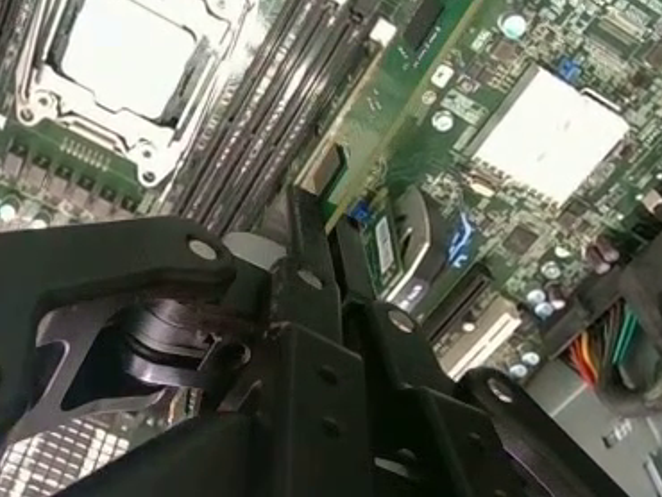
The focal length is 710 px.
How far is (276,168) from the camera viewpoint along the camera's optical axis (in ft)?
0.98

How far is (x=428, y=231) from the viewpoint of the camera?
0.819 feet

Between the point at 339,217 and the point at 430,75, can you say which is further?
the point at 430,75

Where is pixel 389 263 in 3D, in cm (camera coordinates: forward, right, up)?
(25.6, 2.0, -0.6)

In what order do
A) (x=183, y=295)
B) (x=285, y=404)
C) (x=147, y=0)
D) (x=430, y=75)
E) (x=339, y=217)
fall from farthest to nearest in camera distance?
(x=430, y=75), (x=147, y=0), (x=339, y=217), (x=183, y=295), (x=285, y=404)

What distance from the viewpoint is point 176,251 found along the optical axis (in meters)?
0.11

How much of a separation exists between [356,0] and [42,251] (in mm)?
189

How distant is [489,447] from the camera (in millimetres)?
97

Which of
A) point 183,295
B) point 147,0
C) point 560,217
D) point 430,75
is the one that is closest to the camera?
point 183,295

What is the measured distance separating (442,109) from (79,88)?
14.4cm

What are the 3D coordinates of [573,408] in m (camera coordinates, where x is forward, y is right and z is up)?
(0.326, 0.108, -0.072)

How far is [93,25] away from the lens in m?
0.26

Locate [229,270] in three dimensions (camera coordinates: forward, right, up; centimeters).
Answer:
(11.8, -1.7, -0.4)

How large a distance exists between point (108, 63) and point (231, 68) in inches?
1.88

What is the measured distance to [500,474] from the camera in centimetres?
9.2

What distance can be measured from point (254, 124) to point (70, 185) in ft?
0.28

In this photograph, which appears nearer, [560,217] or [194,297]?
[194,297]

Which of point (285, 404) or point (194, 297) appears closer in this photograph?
point (285, 404)

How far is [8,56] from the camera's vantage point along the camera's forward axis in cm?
27.4

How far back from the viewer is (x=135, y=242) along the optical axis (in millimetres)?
108

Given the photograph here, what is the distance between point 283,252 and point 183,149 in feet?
0.55

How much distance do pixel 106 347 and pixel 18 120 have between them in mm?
216

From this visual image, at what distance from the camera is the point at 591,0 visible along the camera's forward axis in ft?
0.88
